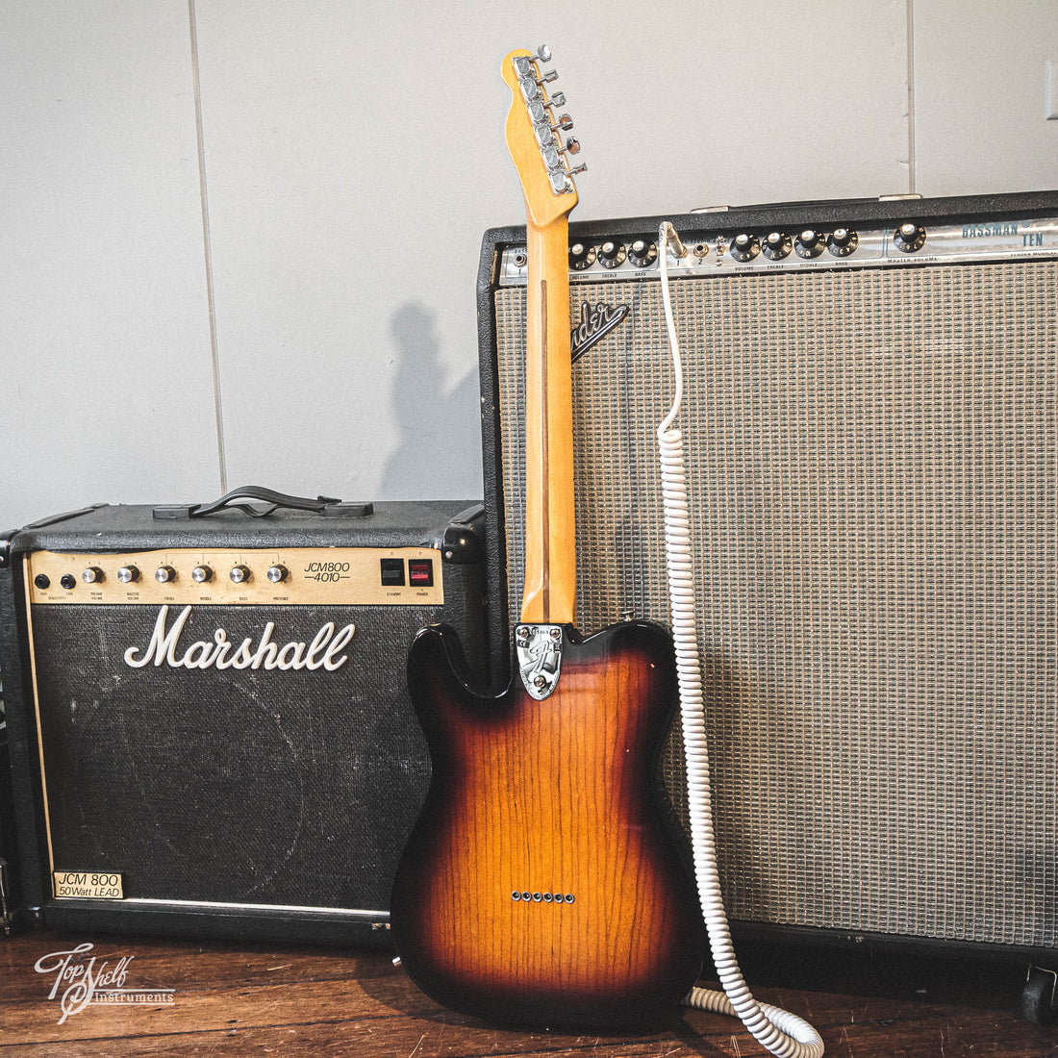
camera range to the electric guitar	143cm
spatial distance the guitar neck plate at pixel (539, 657) to the amplifier control panel at pixel (241, 575)	35cm
viewer distance to the guitar neck plate at pixel (539, 657)	144cm
the amplifier control panel at pixel (241, 575) distance from viewpoint	156cm
more remote of the point at (182, 107) and the guitar neck	the point at (182, 107)
depth at the marshall logo at pixel (243, 651)	156cm
depth of the point at (1005, 552)	140cm
